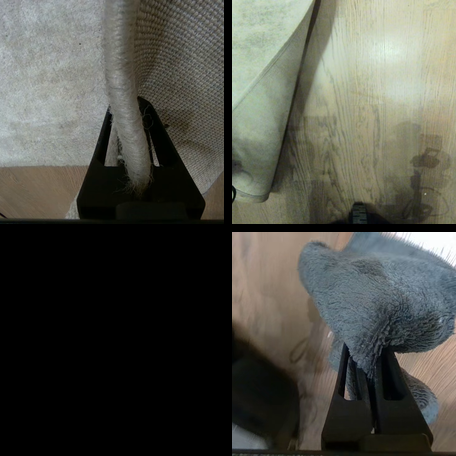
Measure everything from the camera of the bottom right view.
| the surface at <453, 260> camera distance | 34 centimetres |
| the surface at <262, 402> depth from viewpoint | 40 centimetres |
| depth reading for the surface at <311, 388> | 59 centimetres |
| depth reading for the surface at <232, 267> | 43 centimetres |
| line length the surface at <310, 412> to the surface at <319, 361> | 21 centimetres |
